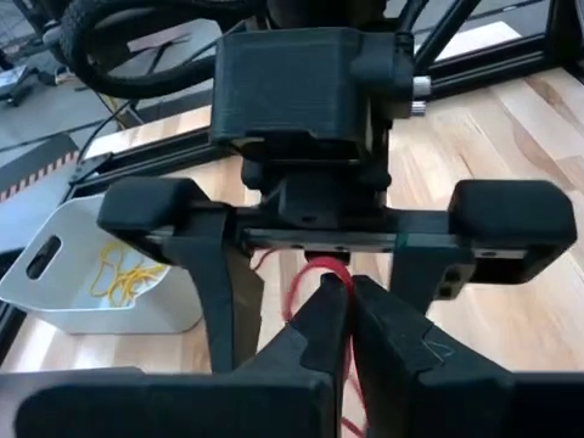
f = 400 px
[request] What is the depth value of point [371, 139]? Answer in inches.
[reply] 4.9 inches
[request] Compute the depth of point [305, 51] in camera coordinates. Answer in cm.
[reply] 11.1 centimeters
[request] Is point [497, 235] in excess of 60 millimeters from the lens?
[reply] yes
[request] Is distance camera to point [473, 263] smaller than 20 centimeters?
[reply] yes
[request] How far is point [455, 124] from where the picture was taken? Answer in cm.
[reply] 49.5 centimeters
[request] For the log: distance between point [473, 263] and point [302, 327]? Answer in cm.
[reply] 8.5 centimeters
